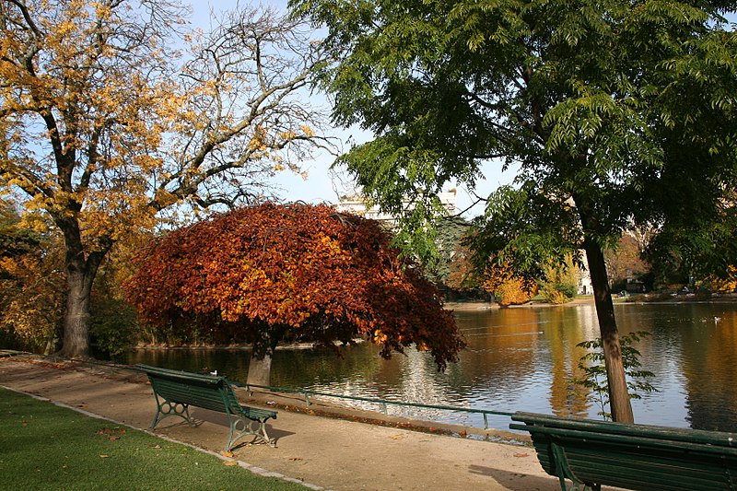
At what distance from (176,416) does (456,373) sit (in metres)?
13.0

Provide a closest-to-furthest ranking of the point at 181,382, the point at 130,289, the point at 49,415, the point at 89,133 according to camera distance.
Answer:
the point at 181,382 → the point at 49,415 → the point at 130,289 → the point at 89,133

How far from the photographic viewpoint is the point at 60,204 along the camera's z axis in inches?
616

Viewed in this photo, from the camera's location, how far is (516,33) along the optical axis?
7277mm

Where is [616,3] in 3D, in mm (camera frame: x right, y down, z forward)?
(2840, -2771, 7176)

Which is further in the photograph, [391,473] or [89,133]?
[89,133]

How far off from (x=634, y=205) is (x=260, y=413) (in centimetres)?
508

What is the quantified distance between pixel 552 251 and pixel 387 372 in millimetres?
15620

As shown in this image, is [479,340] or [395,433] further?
[479,340]

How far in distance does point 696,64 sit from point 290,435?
21.2ft

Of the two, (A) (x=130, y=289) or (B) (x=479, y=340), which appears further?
(B) (x=479, y=340)

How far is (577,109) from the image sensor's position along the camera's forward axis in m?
6.63

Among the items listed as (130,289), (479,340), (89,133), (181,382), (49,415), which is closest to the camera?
(181,382)

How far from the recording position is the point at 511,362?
22.8 meters

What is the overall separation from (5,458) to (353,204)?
39.8 ft

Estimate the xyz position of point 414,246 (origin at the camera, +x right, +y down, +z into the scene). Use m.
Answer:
(0.60, 0.01, 8.20)

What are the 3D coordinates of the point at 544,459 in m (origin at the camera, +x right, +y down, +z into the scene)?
(1.38, 1.68, 4.92)

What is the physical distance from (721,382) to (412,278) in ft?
34.7

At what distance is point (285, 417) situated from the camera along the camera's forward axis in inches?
384

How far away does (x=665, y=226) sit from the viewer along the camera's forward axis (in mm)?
7418

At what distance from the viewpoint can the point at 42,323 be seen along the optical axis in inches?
966

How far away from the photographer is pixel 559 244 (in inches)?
299

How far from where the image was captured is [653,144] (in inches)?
257
